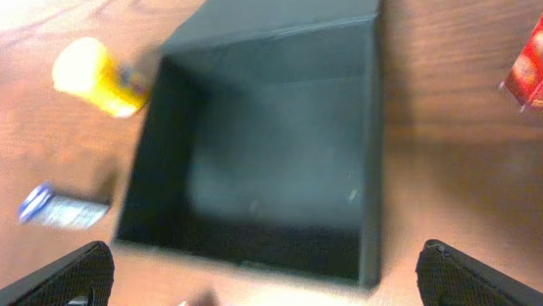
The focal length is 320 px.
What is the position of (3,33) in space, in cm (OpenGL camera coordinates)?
(-55.1, 24.5, -62.7)

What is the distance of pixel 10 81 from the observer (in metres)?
0.55

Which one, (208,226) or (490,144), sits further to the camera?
(208,226)

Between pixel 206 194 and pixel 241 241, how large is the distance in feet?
0.20

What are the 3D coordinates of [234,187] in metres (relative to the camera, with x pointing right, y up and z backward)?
(-0.036, -0.034, -0.309)

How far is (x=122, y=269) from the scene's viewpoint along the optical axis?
332 millimetres

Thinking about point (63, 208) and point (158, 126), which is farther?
point (63, 208)

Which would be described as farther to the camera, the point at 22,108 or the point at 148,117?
the point at 22,108

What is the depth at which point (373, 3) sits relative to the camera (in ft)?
0.80

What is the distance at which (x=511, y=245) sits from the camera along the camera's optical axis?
21.9 cm

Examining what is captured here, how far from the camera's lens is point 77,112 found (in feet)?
1.46

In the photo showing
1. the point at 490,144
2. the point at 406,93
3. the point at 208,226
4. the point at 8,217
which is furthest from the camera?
the point at 8,217

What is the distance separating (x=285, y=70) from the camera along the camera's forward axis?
11.75 inches

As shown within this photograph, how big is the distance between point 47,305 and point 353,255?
219 mm

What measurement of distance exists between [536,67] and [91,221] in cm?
42.1

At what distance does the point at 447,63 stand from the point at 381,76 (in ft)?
0.18

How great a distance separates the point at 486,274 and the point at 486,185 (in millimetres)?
194

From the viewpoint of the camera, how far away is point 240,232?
0.29 meters

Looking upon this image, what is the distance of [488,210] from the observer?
0.757ft

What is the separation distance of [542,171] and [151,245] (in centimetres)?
31.0

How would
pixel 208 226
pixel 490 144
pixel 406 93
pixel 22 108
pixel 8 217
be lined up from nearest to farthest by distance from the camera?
pixel 490 144
pixel 406 93
pixel 208 226
pixel 8 217
pixel 22 108

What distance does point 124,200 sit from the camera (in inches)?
10.16

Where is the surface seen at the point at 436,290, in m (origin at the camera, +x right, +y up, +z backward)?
(0.044, -0.036, -0.085)
